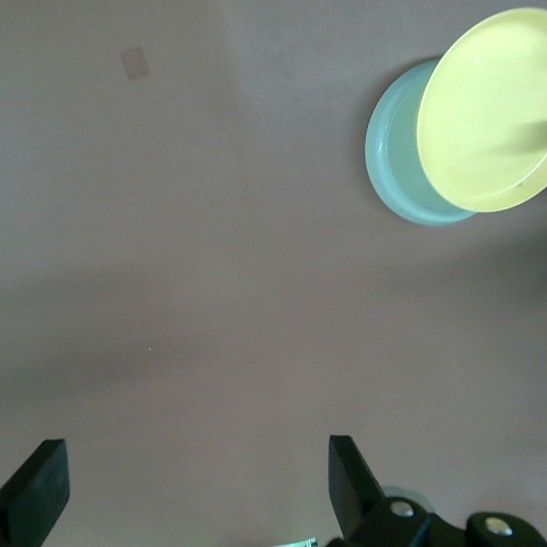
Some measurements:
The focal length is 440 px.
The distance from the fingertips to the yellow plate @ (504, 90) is 37.7 centimeters.
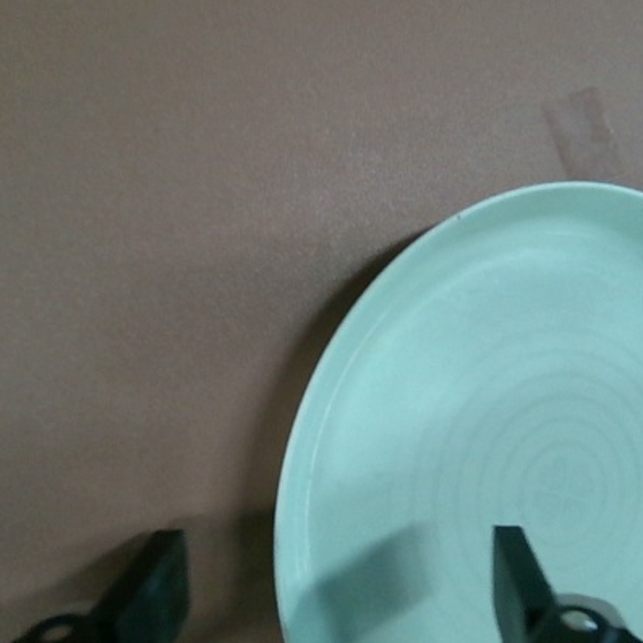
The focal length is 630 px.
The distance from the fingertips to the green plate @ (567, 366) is 8.5 centimeters.
